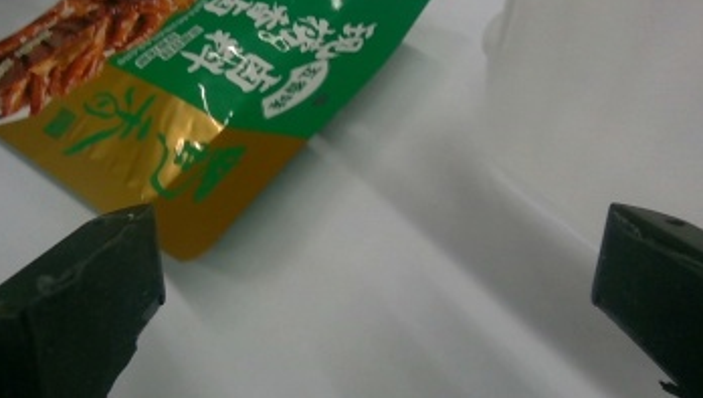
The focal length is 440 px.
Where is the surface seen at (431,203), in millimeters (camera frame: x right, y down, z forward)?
(30, 1, 165)

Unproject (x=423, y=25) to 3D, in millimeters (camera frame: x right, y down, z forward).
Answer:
(38, -93, 234)

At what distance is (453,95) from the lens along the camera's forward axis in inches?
7.80

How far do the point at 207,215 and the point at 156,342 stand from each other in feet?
0.145

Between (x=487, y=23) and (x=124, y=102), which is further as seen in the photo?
(x=487, y=23)

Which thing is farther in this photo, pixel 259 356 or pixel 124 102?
pixel 124 102

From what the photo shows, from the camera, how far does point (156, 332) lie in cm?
14.3

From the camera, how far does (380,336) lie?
0.138 metres

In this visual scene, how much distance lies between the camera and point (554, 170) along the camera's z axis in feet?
0.473

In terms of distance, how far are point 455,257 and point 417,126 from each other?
64mm

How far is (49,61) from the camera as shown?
21.8cm

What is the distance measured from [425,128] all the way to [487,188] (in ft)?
0.127

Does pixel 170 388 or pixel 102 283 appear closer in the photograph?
pixel 102 283

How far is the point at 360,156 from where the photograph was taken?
18.1 centimetres

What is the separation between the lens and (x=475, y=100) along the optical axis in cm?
19.6

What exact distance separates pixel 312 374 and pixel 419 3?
0.164m

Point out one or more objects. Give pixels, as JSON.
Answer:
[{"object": "container", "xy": [641, 81]}]

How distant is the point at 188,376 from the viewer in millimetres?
134
